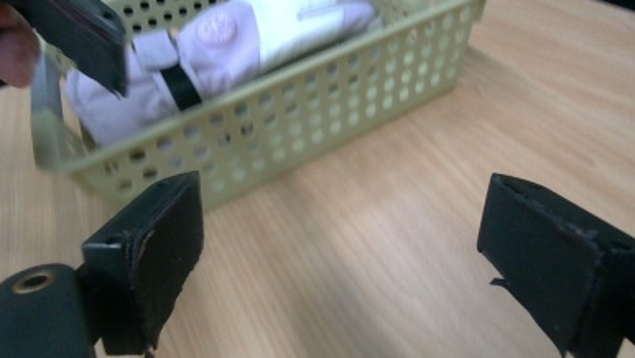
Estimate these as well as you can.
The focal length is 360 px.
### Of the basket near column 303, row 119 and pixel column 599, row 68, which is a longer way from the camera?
pixel column 599, row 68

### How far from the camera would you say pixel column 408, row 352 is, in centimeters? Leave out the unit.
17.5

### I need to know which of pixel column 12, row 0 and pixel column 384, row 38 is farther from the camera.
pixel column 384, row 38

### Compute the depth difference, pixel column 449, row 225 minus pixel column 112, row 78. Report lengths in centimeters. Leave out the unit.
10.4

